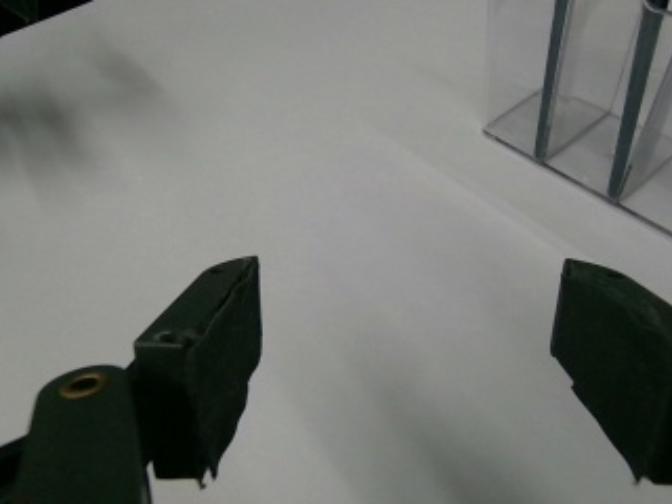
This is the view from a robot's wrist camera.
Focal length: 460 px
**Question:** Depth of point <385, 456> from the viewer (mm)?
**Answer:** 155 millimeters.

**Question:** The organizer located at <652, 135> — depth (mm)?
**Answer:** 169 millimeters.

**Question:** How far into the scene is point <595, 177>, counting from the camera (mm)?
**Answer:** 202 millimeters.

